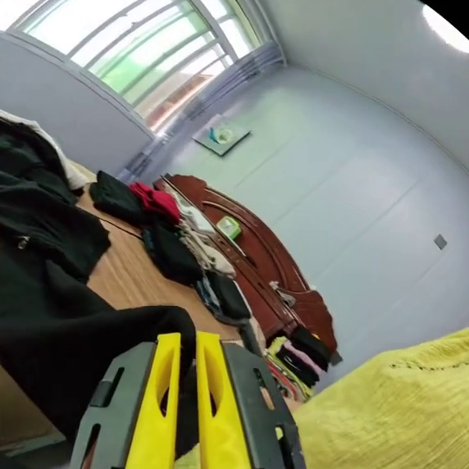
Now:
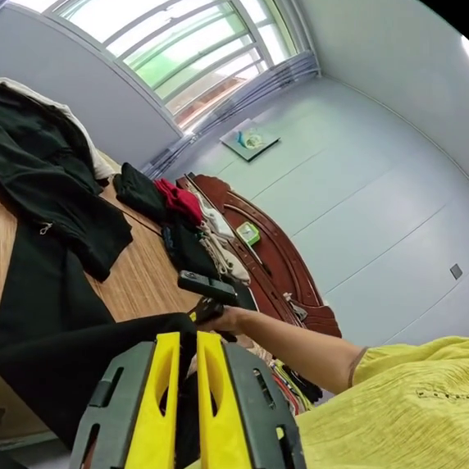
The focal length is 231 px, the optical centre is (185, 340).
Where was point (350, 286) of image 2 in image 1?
[335, 268]
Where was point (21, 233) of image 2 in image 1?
[1, 249]
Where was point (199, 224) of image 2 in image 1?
[178, 223]
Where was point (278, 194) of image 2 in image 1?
[254, 186]
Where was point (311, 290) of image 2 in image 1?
[296, 277]
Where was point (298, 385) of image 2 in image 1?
[293, 371]
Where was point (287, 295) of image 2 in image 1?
[273, 284]
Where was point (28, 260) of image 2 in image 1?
[9, 273]
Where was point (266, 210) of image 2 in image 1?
[244, 202]
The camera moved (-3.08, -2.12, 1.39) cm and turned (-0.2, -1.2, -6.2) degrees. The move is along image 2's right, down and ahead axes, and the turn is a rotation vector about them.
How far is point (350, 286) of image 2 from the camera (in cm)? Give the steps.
Match in image 1: (335, 268)
Lens distortion: too large to triangulate
Estimated depth ≈ 185.5 cm
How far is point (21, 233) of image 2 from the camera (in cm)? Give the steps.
Match in image 1: (1, 249)
Lens distortion: too large to triangulate
Estimated depth ≈ 43.7 cm
